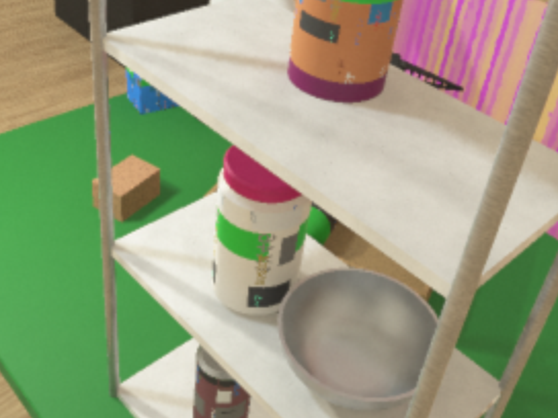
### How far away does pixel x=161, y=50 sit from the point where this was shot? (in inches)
Pixel x=161, y=50 sits about 19.2 inches away.

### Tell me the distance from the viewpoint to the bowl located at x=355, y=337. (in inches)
Estimated at 22.4 inches.

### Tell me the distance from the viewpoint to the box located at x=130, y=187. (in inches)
Around 37.3 inches.

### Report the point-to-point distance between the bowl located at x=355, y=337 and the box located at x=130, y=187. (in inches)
Around 18.8 inches, point to point.

